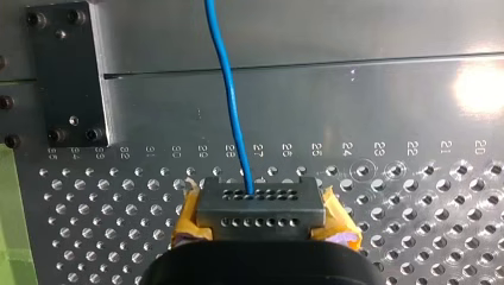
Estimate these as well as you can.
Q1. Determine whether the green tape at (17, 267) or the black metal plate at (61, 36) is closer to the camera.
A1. The black metal plate

